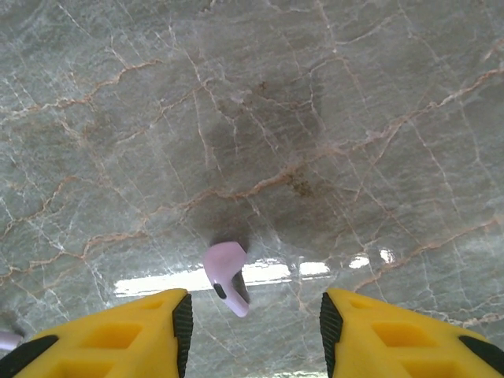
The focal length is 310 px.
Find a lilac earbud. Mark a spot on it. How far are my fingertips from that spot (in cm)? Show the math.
Where the fingertips would meet: pixel (256, 302), depth ≈ 9.3 cm
Lilac earbud: pixel (224, 259), depth ≈ 11.5 cm
Forward = object depth - fingertip depth = 11.5 - 9.3 = 2.2 cm
Right of the fingertips ≈ -1.2 cm
Down from the fingertips ≈ -0.8 cm
Distance = √(forward² + right² + down²) = √(2.2² + (-1.2)² + (-0.8)²) = 2.6 cm
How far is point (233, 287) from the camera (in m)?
0.118
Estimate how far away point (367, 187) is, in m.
0.111
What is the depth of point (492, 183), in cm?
10.7
